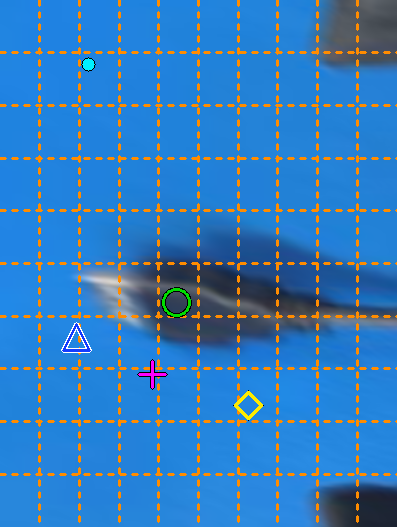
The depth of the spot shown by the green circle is 9 in.
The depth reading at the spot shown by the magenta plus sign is 10 in.
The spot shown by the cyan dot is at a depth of 10 in.
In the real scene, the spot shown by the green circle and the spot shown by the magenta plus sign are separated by 1 in, point to point.
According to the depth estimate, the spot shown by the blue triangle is 10 in from the camera.
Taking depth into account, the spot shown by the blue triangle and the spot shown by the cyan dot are 2 in apart.
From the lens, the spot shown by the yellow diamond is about 9 in away.
